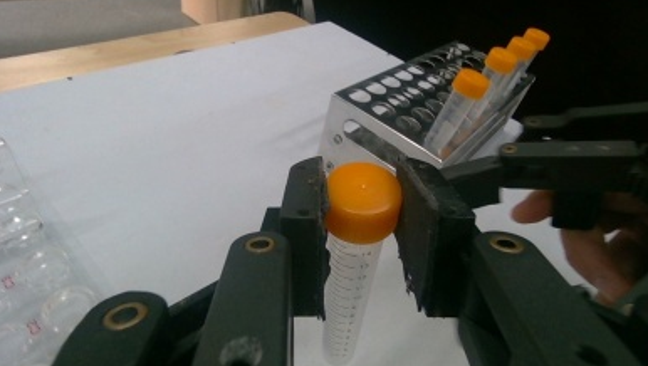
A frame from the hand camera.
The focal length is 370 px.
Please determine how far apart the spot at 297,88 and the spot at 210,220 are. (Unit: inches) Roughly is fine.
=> roughly 9in
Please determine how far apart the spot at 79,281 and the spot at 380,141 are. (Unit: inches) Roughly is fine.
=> roughly 9in
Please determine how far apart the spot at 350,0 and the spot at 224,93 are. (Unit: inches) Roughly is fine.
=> roughly 43in
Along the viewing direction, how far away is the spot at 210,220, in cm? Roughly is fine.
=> Roughly 27cm.
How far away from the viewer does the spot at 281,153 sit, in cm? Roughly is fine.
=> Roughly 34cm.
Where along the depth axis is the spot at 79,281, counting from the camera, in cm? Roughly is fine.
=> Roughly 22cm.
